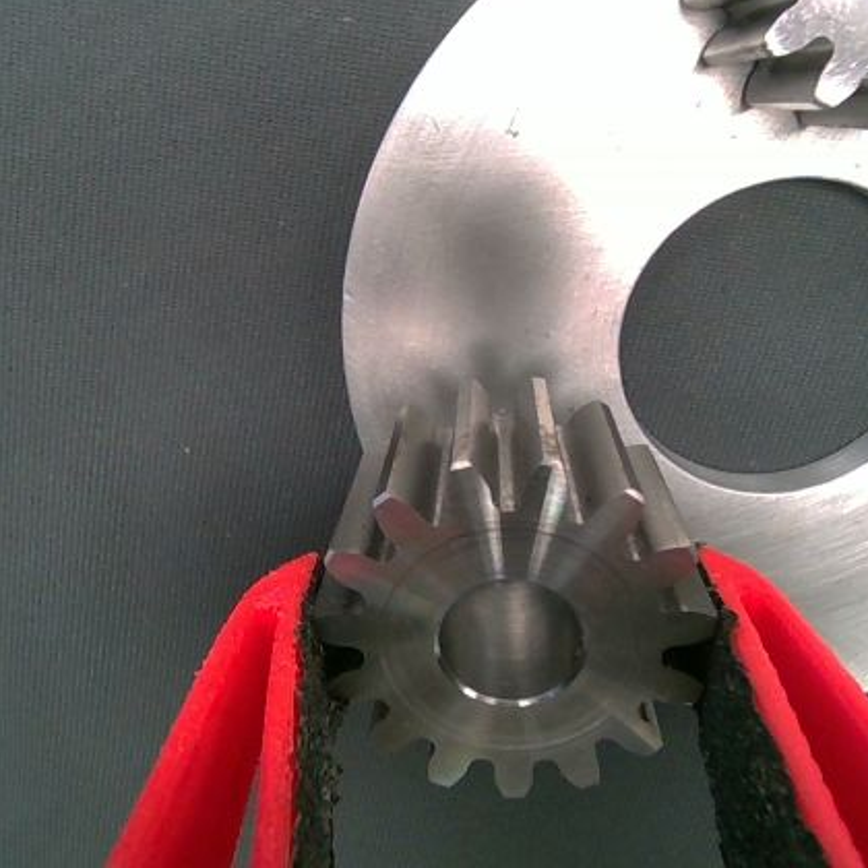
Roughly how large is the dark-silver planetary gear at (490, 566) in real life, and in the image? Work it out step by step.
True size ≈ 4.8 cm
Edge pixels: (423, 414), (587, 784)
Size in the image = √((587 − 423)² + (784 − 414)²) = 405 px
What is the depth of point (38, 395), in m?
0.138
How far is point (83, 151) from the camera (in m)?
0.123
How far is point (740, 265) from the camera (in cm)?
12.1
